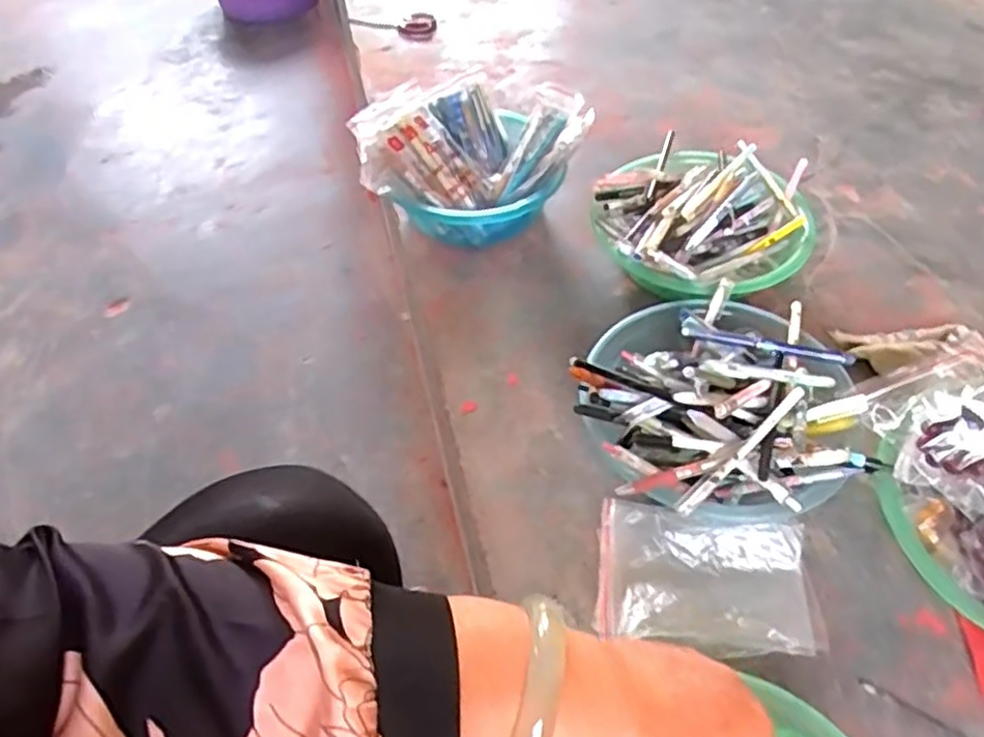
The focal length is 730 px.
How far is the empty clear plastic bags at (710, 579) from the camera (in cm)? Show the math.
Endpoints: (598, 583), (821, 613)
Physical size ~ 18.4 cm
Apparent size = sqrt((821 - 598)**2 + (613 - 583)**2) = 225 px
Distance from the camera = focal length * physical size / apparent size = 730 * 18.4 / 225 = 59.7 cm
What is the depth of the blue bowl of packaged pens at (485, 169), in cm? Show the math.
Endpoints: (346, 122), (594, 120)
Physical size ~ 29.7 cm
Apparent size = sqrt((594 - 346)**2 + (122 - 120)**2) = 248 px
Distance from the camera = focal length * physical size / apparent size = 730 * 29.7 / 248 = 87.4 cm
